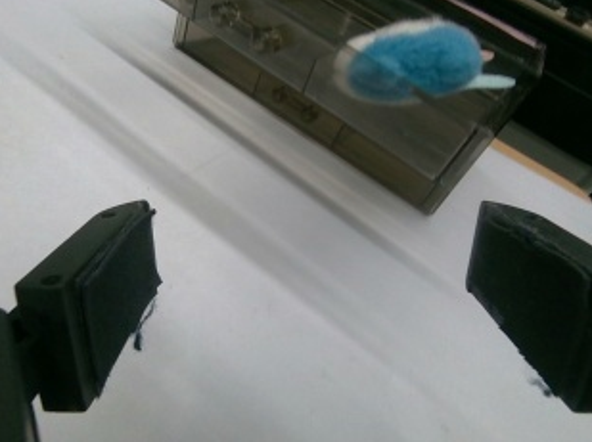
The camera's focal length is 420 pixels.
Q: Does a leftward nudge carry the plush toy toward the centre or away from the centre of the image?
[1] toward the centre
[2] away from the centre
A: 1
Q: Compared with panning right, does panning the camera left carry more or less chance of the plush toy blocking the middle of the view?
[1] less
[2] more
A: 1
